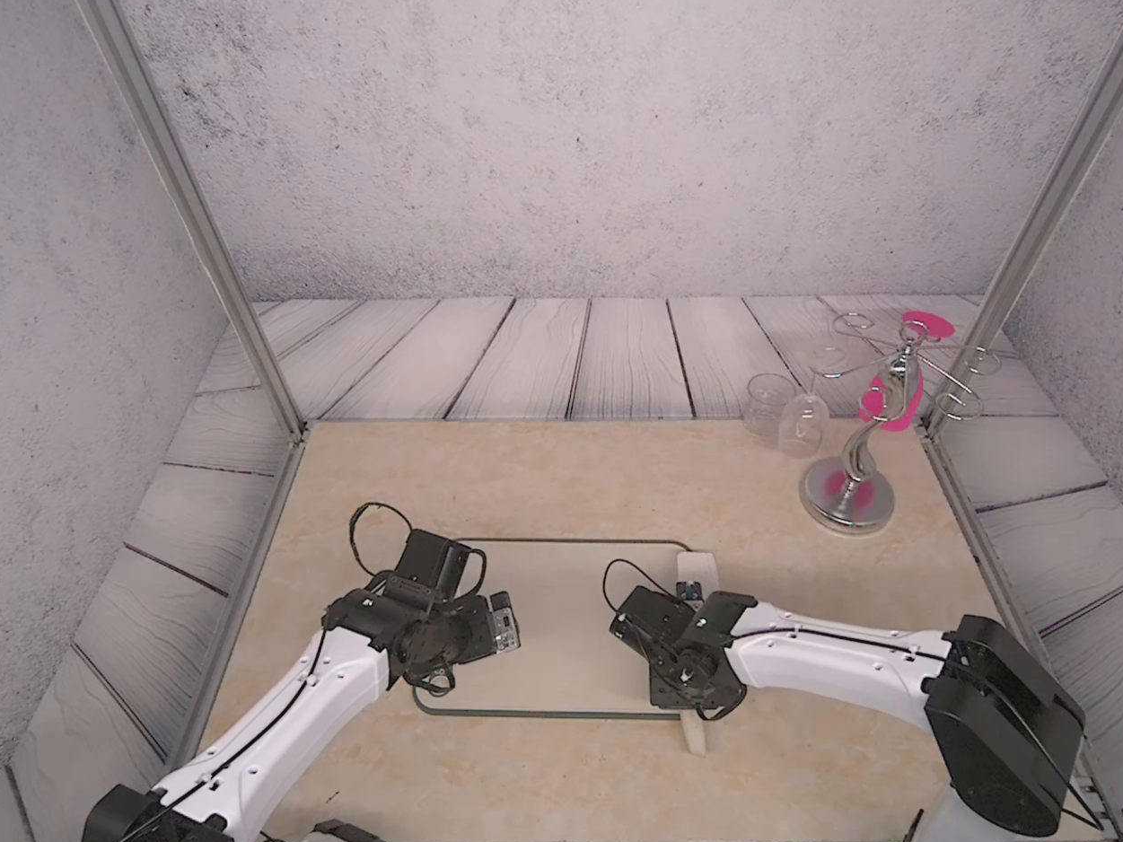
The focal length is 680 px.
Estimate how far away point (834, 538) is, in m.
1.076
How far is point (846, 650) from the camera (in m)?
0.533
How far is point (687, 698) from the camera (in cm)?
75.3
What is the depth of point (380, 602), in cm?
61.4
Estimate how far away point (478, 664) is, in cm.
74.7
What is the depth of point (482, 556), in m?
0.700
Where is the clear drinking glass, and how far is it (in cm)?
(764, 392), 121.9 cm
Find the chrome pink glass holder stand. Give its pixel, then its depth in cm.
(837, 495), 111.8 cm
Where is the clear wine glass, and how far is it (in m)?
(803, 420), 1.032 m
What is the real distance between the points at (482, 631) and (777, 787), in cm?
41.8
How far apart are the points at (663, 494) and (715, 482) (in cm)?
9.5
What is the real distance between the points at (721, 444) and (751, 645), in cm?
66.1
